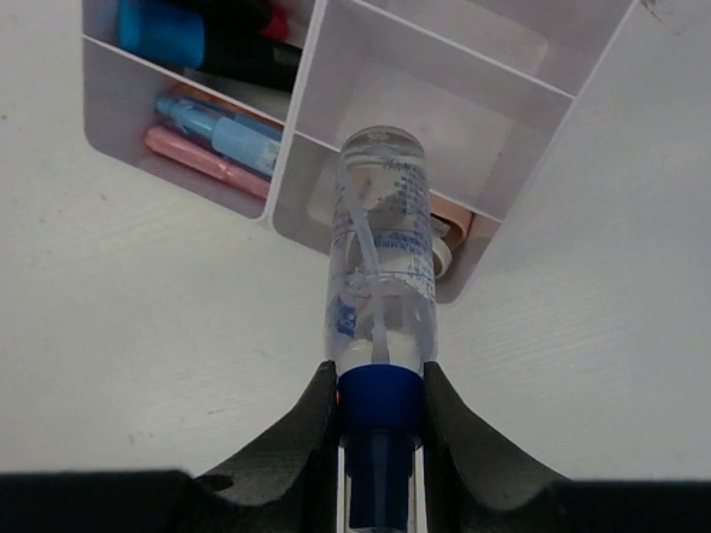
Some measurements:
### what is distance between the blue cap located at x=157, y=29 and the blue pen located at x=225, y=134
Around 63 millimetres.

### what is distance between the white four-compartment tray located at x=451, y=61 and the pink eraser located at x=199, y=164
Around 150 millimetres.

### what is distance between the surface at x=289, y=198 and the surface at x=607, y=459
Around 248 millimetres.

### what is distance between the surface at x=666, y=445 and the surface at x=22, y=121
Around 432 millimetres.

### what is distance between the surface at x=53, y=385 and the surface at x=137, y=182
Around 149 millimetres.

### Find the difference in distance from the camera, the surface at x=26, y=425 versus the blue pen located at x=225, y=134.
Around 86 millimetres.

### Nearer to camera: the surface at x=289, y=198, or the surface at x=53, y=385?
The surface at x=289, y=198.

